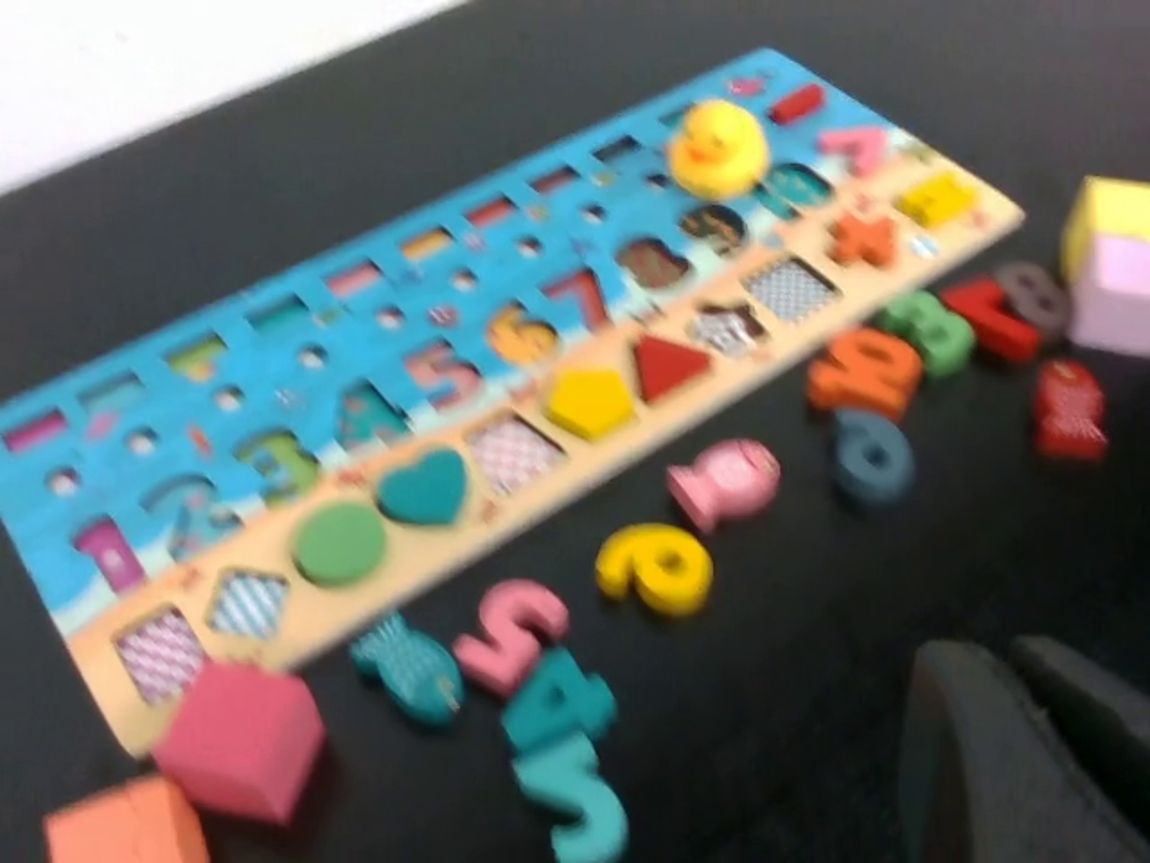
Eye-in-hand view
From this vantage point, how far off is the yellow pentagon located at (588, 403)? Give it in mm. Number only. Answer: 439
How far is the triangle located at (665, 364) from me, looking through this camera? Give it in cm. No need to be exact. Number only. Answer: 45
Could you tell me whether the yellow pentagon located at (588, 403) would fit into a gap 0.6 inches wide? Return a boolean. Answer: False
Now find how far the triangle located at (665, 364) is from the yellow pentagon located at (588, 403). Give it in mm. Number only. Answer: 39
